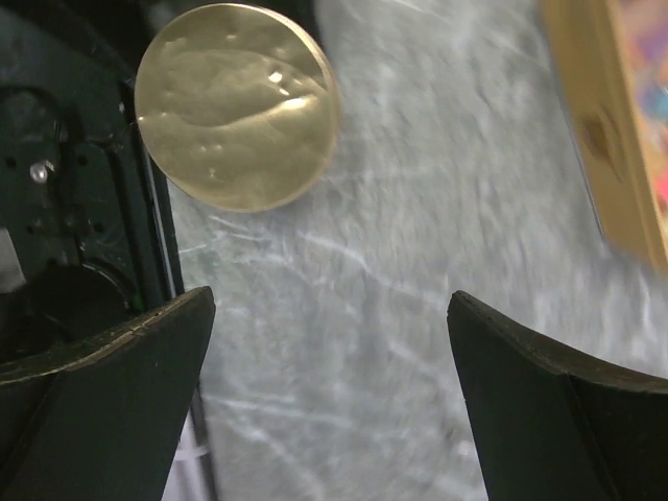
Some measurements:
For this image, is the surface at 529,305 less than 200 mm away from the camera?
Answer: no
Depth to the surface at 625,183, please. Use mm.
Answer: about 212 mm
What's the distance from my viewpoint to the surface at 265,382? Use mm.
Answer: about 301 mm
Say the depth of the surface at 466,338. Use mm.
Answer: about 128 mm
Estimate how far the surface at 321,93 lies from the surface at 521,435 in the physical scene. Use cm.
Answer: about 14 cm
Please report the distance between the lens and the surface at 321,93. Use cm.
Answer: about 17 cm
